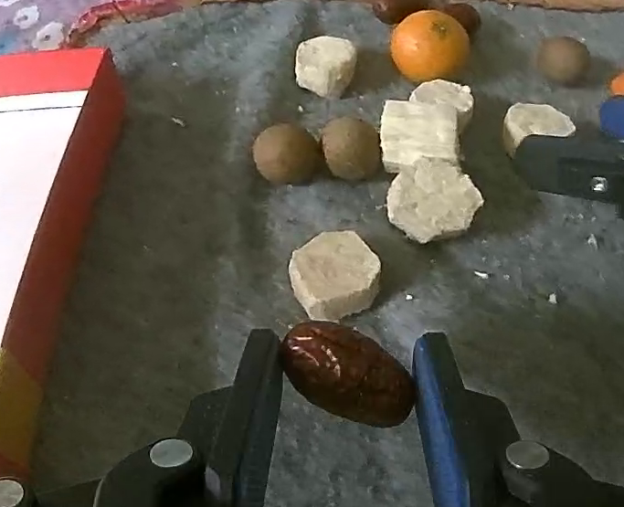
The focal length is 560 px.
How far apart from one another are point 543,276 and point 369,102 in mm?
100

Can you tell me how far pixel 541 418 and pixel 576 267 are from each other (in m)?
0.060

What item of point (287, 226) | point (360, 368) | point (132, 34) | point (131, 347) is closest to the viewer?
point (360, 368)

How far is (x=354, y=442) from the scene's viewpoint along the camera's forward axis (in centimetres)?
14.9

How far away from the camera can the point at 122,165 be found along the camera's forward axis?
0.202 metres

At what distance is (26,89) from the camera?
0.208 metres

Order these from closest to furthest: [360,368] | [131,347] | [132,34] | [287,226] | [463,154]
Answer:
[360,368], [131,347], [287,226], [463,154], [132,34]

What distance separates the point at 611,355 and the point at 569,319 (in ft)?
0.063

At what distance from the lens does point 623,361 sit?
0.162 metres

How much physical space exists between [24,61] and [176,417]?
0.502 ft

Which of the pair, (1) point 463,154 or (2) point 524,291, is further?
(1) point 463,154

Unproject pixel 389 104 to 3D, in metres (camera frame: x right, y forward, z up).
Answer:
(0.027, 0.192, 0.052)

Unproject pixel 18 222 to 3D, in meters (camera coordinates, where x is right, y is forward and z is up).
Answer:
(-0.106, 0.183, 0.010)

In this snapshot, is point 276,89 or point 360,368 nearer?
point 360,368

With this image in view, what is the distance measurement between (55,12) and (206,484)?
11.23 inches

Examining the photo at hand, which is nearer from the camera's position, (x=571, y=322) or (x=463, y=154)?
(x=571, y=322)

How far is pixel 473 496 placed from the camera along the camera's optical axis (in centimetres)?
7.3

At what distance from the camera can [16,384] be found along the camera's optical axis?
131 millimetres

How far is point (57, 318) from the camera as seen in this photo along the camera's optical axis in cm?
15.9

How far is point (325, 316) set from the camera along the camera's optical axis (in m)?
0.167

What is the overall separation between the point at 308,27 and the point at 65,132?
0.119m

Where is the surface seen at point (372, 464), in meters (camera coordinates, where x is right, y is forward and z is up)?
(0.016, 0.146, -0.058)

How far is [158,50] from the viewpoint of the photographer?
0.237 meters
